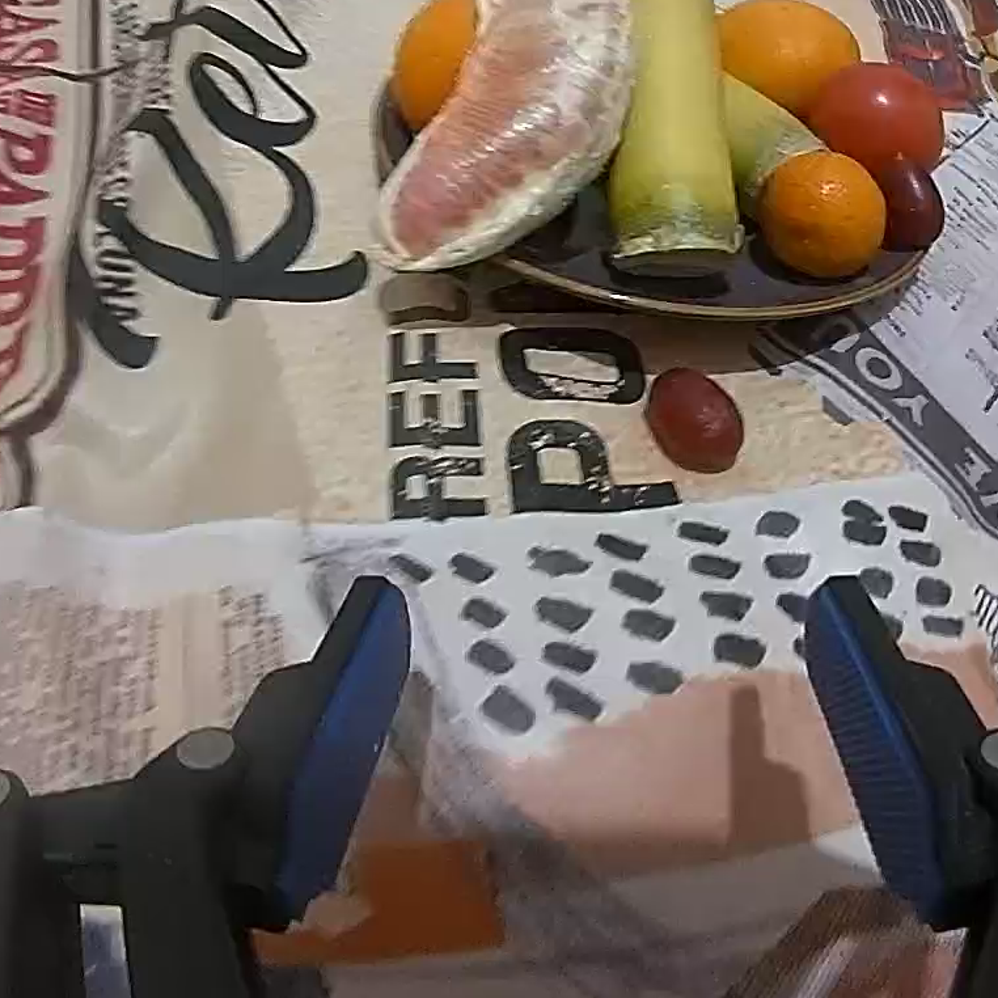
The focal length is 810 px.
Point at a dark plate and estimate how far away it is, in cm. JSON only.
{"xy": [793, 297], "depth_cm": 21.8}
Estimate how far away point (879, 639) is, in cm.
9.7
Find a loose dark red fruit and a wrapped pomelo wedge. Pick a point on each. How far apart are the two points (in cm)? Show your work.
Loose dark red fruit: at (692, 415), depth ≈ 19.9 cm
Wrapped pomelo wedge: at (507, 113), depth ≈ 19.4 cm
Difference across the image ≈ 8.9 cm
Depth difference = 19.9 - 19.4 = 0.5 cm
Total distance = √(difference across the image² + depth difference²) = √(8.9² + 0.5²) = 8.9 cm
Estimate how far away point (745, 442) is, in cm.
21.0
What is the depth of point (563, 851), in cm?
13.8
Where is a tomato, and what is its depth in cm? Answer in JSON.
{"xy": [874, 115], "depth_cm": 24.0}
